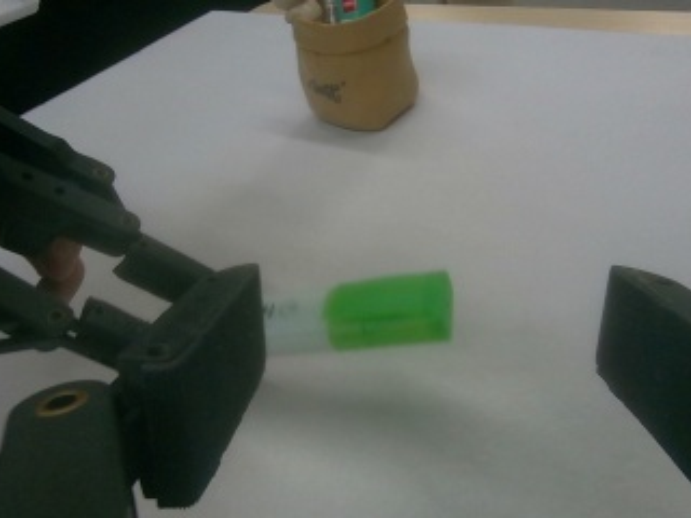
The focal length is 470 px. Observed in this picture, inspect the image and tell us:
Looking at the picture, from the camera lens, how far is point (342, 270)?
9.70 inches

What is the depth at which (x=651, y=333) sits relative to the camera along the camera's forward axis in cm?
7.8

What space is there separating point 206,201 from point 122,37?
36.88 inches

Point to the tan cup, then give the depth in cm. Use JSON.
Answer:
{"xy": [350, 57], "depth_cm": 29.6}

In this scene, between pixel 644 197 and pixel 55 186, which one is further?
pixel 644 197

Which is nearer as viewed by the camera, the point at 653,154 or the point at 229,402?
the point at 229,402

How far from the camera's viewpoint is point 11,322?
15.1 cm

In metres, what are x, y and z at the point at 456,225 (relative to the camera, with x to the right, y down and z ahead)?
(0.060, -0.018, 0.249)

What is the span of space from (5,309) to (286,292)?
0.120m

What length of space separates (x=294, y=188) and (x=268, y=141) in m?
0.072

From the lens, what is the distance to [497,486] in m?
0.156

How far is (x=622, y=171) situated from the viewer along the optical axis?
247 mm

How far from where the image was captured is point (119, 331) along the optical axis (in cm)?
16.2

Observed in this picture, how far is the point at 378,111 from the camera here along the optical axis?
1.057 ft

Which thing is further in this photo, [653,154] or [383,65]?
[383,65]

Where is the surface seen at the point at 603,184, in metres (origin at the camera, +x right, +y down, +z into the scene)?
(0.141, -0.041, 0.243)

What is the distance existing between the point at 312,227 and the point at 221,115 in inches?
7.54

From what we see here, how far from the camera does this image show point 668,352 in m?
0.074
